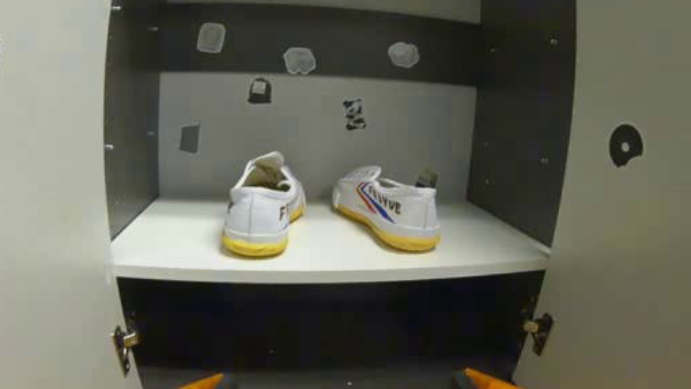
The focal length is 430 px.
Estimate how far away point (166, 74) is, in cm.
59.3
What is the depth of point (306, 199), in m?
0.661
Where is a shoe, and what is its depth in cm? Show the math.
Position in the image: (267, 200)
Edges: (231, 189), (292, 221)
Apparent size = √((292 - 231)² + (221 - 189)²) = 69 px
Real size ≈ 6.9 cm
Distance from the camera = focal length · real size / apparent size = 430 · 6.9 / 69 = 43.0 cm
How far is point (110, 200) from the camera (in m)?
0.410
